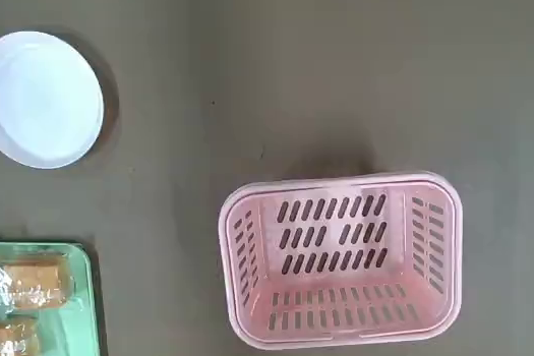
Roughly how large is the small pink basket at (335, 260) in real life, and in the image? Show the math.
Real size ≈ 27.6 cm
Opposite edges: (223, 269), (461, 253)
Size in the image = √((461 − 223)² + (269 − 253)²) = 239 px
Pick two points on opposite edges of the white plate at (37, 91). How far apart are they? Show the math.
Real size ≈ 18.5 cm
Opposite edges: (38, 33), (38, 167)
Size in the image = 167 − 33 = 134 px
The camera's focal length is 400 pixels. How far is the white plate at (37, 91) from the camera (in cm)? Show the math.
Depth = focal length × real size ÷ size in the image = 400 × 18.5 ÷ 134 = 55.2 cm
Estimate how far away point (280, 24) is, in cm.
54.1
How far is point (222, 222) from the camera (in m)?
0.448
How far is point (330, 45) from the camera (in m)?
0.545
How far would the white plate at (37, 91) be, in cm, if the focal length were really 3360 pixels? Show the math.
Depth = focal length × real size ÷ size in the image = 3360 × 18.5 ÷ 134 = 463.9 cm
